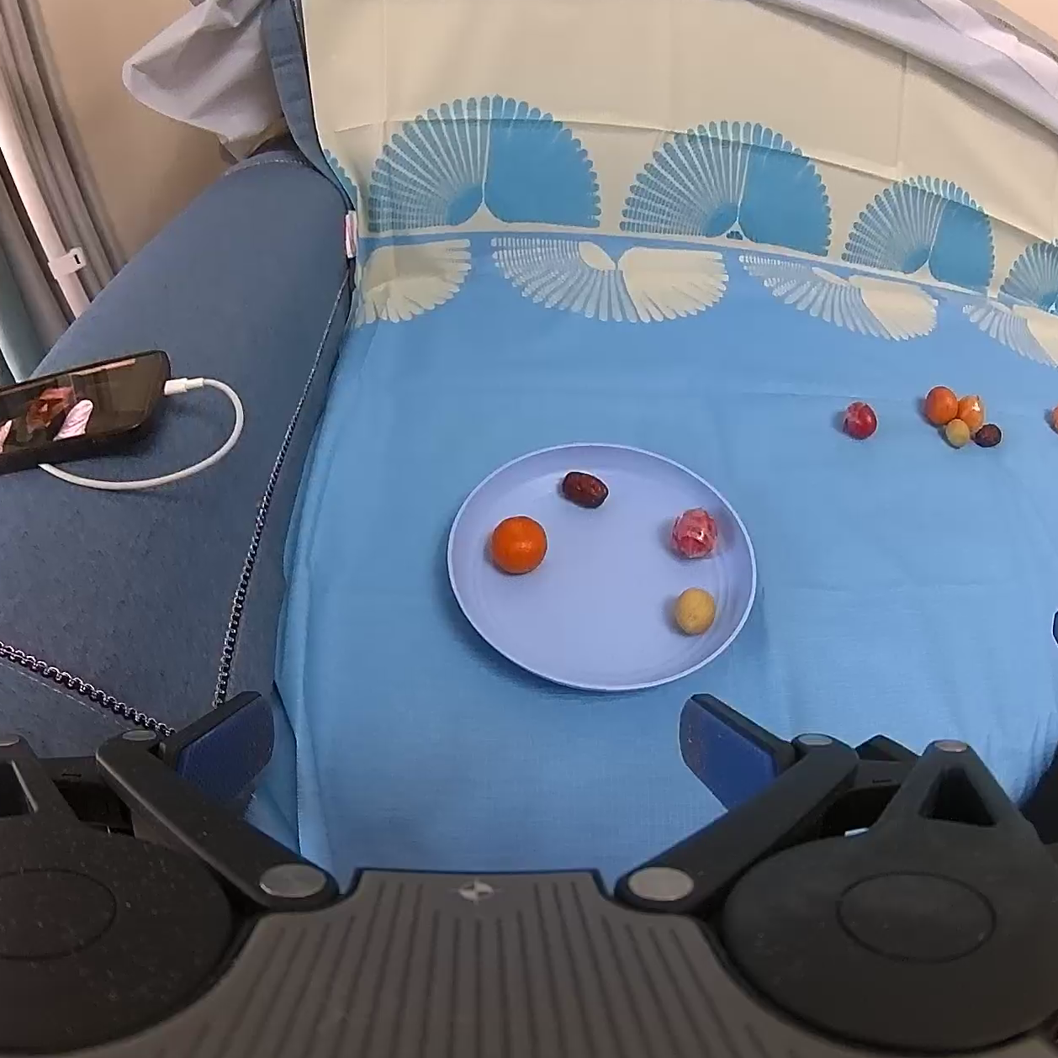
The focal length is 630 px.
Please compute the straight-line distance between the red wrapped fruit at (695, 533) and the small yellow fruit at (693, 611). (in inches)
2 in
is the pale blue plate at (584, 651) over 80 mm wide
yes
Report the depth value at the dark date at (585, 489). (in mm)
428 mm
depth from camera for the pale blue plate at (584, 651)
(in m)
0.36 m
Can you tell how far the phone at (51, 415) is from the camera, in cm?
28 cm
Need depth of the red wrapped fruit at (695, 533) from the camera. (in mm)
389 mm
